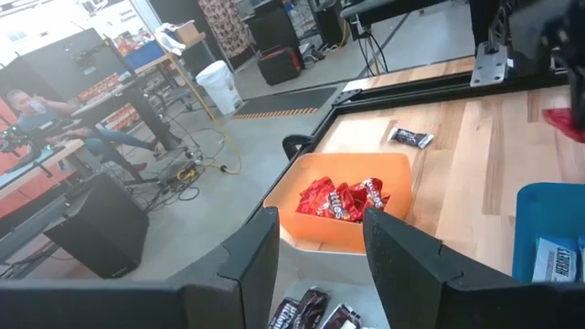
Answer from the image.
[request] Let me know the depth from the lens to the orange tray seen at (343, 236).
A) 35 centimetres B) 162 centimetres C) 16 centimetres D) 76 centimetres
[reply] A) 35 centimetres
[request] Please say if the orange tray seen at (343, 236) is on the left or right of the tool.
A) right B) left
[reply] A) right
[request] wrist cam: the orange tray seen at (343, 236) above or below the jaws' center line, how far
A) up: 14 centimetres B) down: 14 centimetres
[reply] B) down: 14 centimetres
